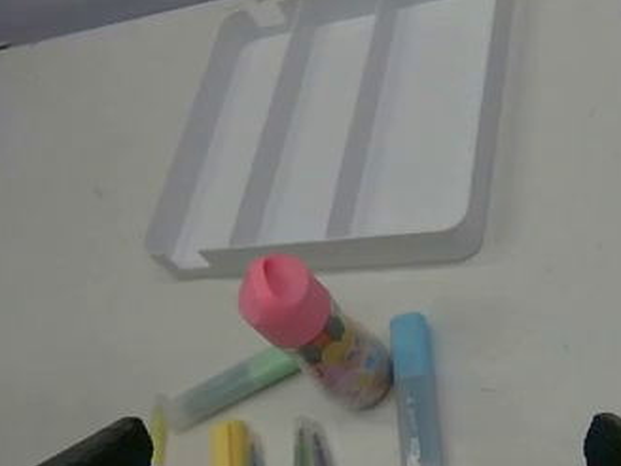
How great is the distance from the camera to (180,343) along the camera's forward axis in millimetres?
562

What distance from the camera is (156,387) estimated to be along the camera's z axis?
54.8cm

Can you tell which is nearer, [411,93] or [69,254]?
[411,93]

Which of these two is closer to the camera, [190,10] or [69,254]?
[69,254]

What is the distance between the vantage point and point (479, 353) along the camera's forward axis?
1.462 feet

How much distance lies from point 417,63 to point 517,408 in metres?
0.31

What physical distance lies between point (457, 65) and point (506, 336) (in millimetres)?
240

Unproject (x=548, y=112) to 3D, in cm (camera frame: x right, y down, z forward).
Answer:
(16.8, -8.4, 52.5)

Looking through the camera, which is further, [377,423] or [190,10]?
[190,10]

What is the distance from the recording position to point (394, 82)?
61.0cm

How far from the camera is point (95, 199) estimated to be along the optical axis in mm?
706

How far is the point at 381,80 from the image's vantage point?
2.022ft

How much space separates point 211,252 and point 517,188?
0.22 m

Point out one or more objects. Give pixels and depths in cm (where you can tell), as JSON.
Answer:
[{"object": "mint green marker", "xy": [233, 385], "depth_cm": 50.7}, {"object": "light blue marker", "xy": [415, 402], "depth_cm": 43.7}, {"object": "clear three-compartment tray", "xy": [341, 125]}, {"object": "pink-capped glue stick", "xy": [309, 328], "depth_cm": 38.8}]

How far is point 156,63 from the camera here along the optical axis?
78.6 cm

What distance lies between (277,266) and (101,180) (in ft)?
1.25

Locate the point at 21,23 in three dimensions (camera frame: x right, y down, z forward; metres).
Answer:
(-0.348, -0.250, 0.970)

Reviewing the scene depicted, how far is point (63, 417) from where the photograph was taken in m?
0.57
